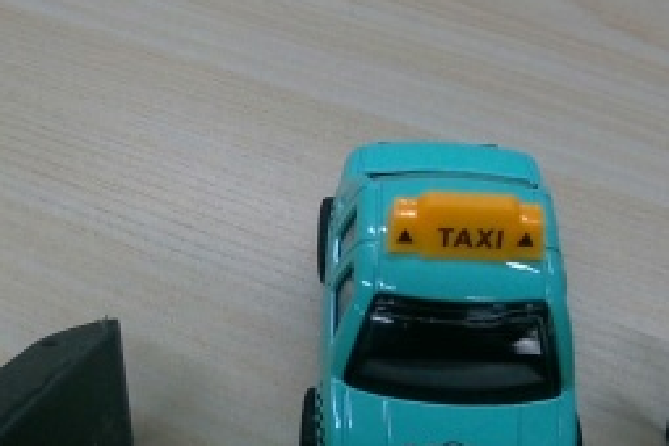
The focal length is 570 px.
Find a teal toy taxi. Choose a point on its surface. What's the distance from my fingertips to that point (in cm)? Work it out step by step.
Where the fingertips would meet: pixel (390, 334), depth ≈ 11.2 cm
Teal toy taxi: pixel (442, 431), depth ≈ 7.4 cm
Ahead = object depth - fingertip depth = 7.4 - 11.2 = -3.8 cm
Right of the fingertips ≈ 0.4 cm
Down from the fingertips ≈ 1.0 cm
Distance = sqrt(ahead^2 + right^2 + down^2) = sqrt((-3.8)^2 + 0.4^2 + 1.0^2) = 3.9 cm
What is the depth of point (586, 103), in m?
0.13
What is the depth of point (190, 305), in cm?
11.0
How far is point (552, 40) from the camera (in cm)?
14.5
